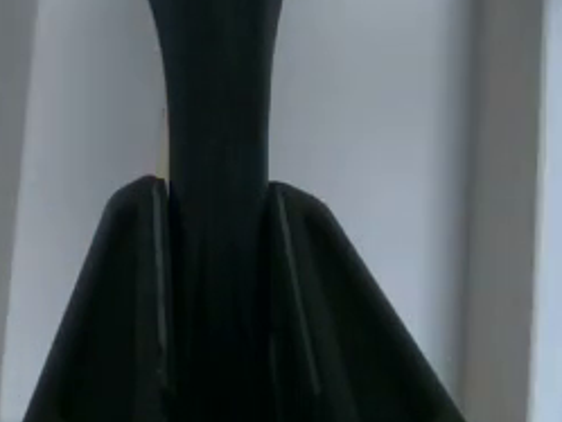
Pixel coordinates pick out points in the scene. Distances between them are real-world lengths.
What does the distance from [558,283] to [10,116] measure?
35.7 cm

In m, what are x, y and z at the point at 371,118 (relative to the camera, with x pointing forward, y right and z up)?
(0.557, 0.062, 0.067)

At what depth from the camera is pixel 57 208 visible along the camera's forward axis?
53.4 centimetres

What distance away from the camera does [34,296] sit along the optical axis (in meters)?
0.527

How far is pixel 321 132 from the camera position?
1.830ft

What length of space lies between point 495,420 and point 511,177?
143mm

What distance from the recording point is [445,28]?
0.561 m

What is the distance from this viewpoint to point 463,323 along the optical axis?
0.545 meters

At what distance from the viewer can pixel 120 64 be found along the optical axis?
1.725 feet

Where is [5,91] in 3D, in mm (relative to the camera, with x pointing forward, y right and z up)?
(482, -188, 82)

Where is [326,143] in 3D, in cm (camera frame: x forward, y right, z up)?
(55.7, 3.0, 4.9)

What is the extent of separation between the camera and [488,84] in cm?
51.6

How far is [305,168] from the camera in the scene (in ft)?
1.825

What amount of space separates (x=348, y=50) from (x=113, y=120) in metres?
0.179

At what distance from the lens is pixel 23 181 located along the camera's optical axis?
0.527 metres
